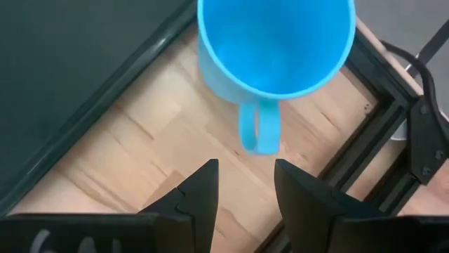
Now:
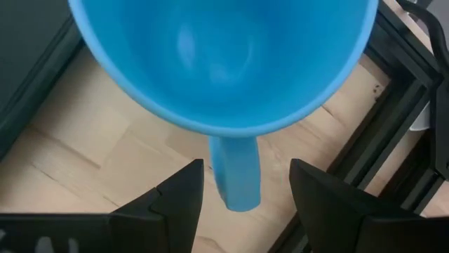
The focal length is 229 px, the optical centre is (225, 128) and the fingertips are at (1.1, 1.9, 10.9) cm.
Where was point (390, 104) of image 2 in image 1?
[376, 118]
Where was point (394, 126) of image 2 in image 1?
[379, 134]
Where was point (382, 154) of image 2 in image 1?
[369, 154]
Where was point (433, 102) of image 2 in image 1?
[409, 119]
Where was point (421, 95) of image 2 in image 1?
[399, 113]
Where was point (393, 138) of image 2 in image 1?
[378, 143]
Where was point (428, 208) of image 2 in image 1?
[406, 208]
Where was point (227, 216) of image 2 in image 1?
[243, 189]
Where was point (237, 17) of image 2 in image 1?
[268, 43]
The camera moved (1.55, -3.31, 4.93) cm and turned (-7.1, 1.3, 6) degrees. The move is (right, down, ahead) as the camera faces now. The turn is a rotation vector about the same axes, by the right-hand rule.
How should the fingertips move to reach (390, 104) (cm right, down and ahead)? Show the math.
Match in image 1: (376, 118)
Lens distortion: small
Without the rotation = (376, 118) rotated by (7.1, -1.3, -6) degrees = (368, 74)
Disparity in y = 74 − 104 = -30 px
Pixels from centre = 74 − 128 = -54 px
Depth = (focal length × move down − pixels from centre × move ahead) / disparity = (229 × (-3.31) − (-54) × 4.93) / (-30) = (-757.99 − (-266.22)) / (-30) = -491.77 / (-30) = 16.4 cm
Right of the camera ≈ 12.0 cm
Down from the camera ≈ -1.7 cm
Offset = (right, down, depth) − fingertips = (12.0, -1.7, 16.4) − (1.1, 1.9, 10.9) = (10.9, -3.6, 5.5) cm
Between the fingers? no
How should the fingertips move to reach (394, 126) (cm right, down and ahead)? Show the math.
Match in image 1: (379, 134)
Lens distortion: small
Without the rotation = (379, 134) rotated by (7.1, -1.3, -6) degrees = (371, 90)
Disparity in y = 90 − 126 = -36 px
Pixels from centre = 90 − 128 = -38 px
Depth = (focal length × move down − pixels from centre × move ahead) / disparity = (229 × (-3.31) − (-38) × 4.93) / (-36) = (-757.99 − (-187.34)) / (-36) = -570.65 / (-36) = 15.9 cm
Right of the camera ≈ 11.9 cm
Down from the camera ≈ -0.2 cm
Offset = (right, down, depth) − fingertips = (11.9, -0.2, 15.9) − (1.1, 1.9, 10.9) = (10.8, -2.1, 5.0) cm
Between the fingers? no
